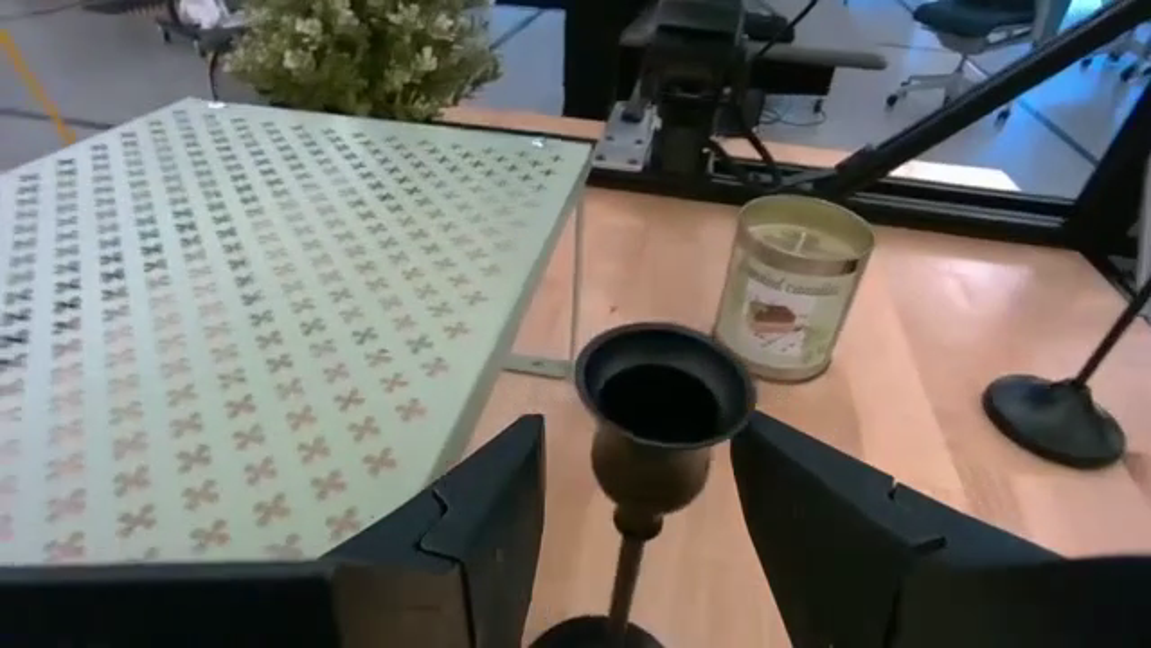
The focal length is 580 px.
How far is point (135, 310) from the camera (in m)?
0.166
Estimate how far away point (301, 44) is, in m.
0.376
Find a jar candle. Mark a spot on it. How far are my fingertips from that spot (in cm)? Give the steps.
Where the fingertips would meet: at (634, 431), depth: about 11.0 cm
Jar candle: at (804, 242), depth: about 33.9 cm
Ahead = object depth - fingertip depth = 33.9 - 11.0 = 22.9 cm
Right of the fingertips: about 12.1 cm
Down from the fingertips: about -7.0 cm
Total distance = sqrt(ahead^2 + right^2 + down^2) = sqrt(22.9^2 + 12.1^2 + (-7.0)^2) = 26.8 cm
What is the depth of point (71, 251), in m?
0.187
